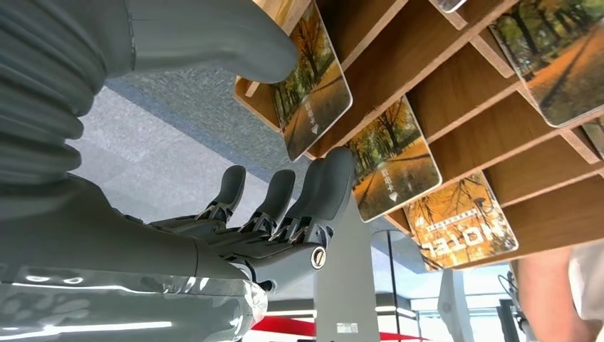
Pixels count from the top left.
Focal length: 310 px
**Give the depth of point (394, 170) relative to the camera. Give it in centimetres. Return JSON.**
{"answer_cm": 14.2}

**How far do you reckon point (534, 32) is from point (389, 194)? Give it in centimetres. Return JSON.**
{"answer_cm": 8.0}

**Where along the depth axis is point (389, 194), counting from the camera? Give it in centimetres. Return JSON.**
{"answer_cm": 14.5}

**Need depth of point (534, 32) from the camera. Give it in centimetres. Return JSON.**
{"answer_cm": 9.5}

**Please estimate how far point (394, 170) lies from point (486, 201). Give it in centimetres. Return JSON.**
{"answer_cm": 4.5}

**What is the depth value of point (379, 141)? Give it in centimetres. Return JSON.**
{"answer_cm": 14.9}

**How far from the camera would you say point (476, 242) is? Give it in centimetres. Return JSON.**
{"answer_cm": 14.5}

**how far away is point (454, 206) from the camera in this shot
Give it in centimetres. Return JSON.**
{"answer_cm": 15.4}

